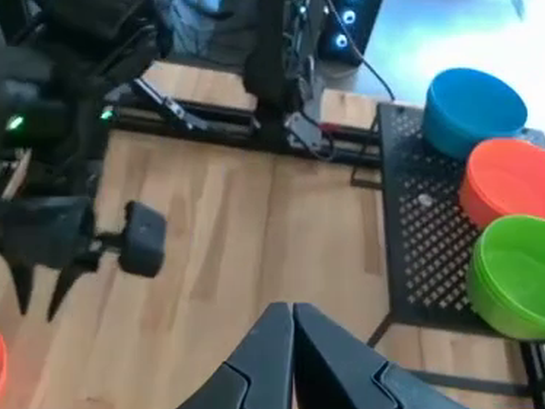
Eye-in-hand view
Q: Tapping the blue bowl at (474,109) on its left edge sends it which way, toward the centre or away from the centre of the image?
A: away from the centre
Q: Where should a robot be, left or right of the green bowl at (539,281), to pull it away from the side edge of the picture it's nearest?
A: left
Q: If this photo were printed on thin paper and viewed from the printed side, on which side would the blue bowl at (474,109) be: right or left?
A: right
